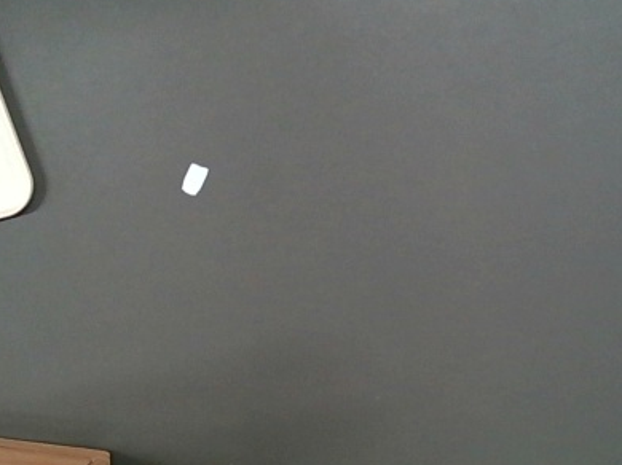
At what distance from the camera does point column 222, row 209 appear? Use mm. 620
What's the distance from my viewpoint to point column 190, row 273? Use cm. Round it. 63
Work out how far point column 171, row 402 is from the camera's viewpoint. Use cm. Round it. 66
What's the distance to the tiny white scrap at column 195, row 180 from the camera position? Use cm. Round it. 62
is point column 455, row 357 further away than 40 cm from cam Yes
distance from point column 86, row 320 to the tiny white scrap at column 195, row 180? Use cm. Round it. 19
